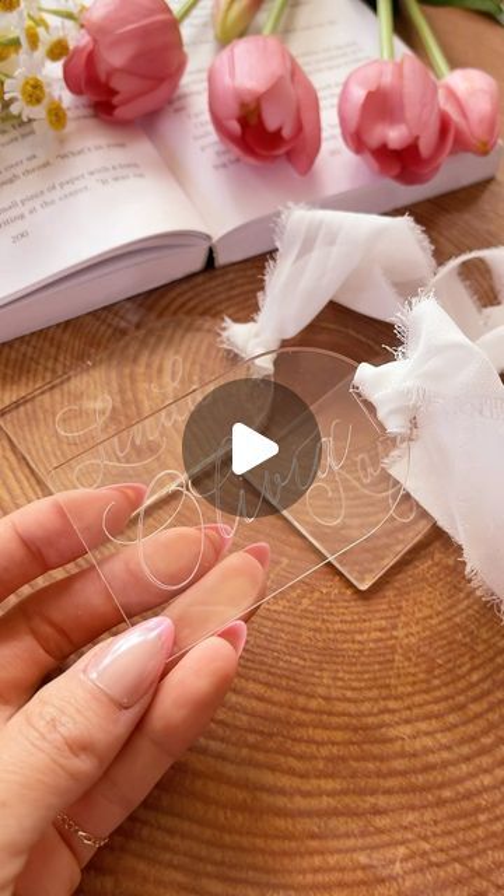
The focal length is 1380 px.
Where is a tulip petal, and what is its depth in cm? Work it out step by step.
Location: (308, 123)
Edge pixels: (294, 59), (305, 172)
Span in pixels = √((305 - 294)² + (172 - 59)²) = 114 px
Real span ≈ 3.8 cm
Depth = focal length × real span / span in pixels = 1380 × 3.8 / 114 = 46.0 cm
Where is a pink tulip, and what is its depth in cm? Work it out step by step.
Location: (265, 102)
Edge pixels: (230, 44), (305, 172)
Span in pixels = √((305 - 230)² + (172 - 44)²) = 148 px
Real span ≈ 4.9 cm
Depth = focal length × real span / span in pixels = 1380 × 4.9 / 148 = 45.7 cm
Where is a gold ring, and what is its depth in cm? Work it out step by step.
Location: (80, 832)
Edge pixels: (56, 815), (101, 846)
Span in pixels = √((101 - 56)² + (846 - 815)²) = 55 px
Real span ≈ 1.4 cm
Depth = focal length × real span / span in pixels = 1380 × 1.4 / 55 = 35.1 cm
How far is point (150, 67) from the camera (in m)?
0.465
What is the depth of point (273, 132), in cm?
46.1
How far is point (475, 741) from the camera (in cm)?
38.5
